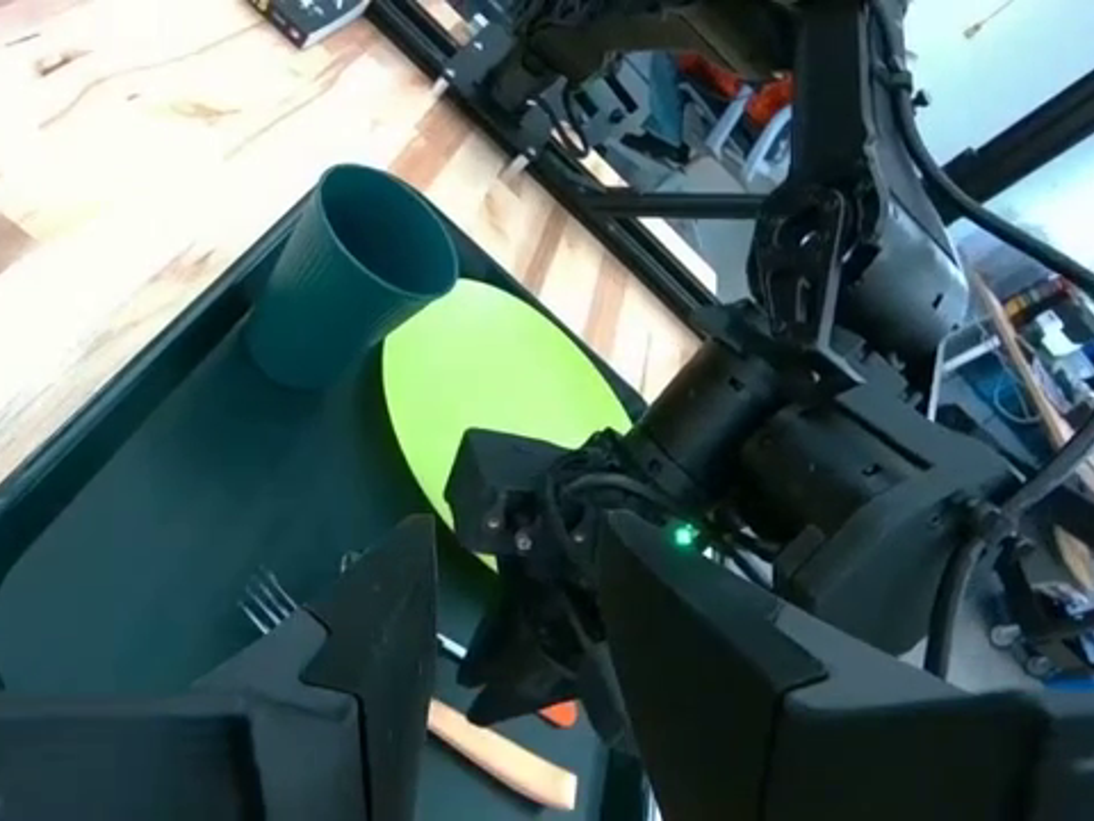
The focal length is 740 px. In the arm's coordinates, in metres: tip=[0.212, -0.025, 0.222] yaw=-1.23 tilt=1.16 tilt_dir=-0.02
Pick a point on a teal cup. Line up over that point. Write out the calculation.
Teal cup: pixel (368, 220)
Going straight down, the gripper lands at: (55, 804)
Error right in the image: about 0.046 m
Error up in the image: about 0.271 m
Image right, in the arm's axes = (cos(yaw), sin(yaw)) = (cos(-1.23), sin(-1.23)) = (0.334, -0.942)
Image up, in the arm's axes = (-sin(yaw), cos(yaw)) = (0.942, 0.334)
Move = error right * image right + error up * image up = 0.046 * (0.334, -0.942) + 0.271 * (0.942, 0.334) = (0.271, 0.047) m
Target = tip + move = (0.212, -0.025) + (0.271, 0.047) = (0.483, 0.022) m
Length of the move = sqrt(0.271^2 + 0.047^2) = 0.275 m
Lined up before the move (within 0.02 m)? 0.275 >= 0.02, so no
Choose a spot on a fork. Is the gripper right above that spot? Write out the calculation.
Fork: pixel (529, 774)
Going straight down, the gripper lands at: (55, 804)
Error right in the image: about 0.219 m
Error up in the image: about 0.040 m
Image right, in the arm's axes = (cos(yaw), sin(yaw)) = (cos(-1.23), sin(-1.23)) = (0.334, -0.942)
Image up, in the arm's axes = (-sin(yaw), cos(yaw)) = (0.942, 0.334)
Move = error right * image right + error up * image up = 0.219 * (0.334, -0.942) + 0.040 * (0.942, 0.334) = (0.111, -0.193) m
Target = tip + move = (0.212, -0.025) + (0.111, -0.193) = (0.323, -0.218) m
Length of the move = sqrt(0.111^2 + (-0.193)^2) = 0.223 m
Lined up (within 0.02 m)? 0.223 >= 0.02, so no
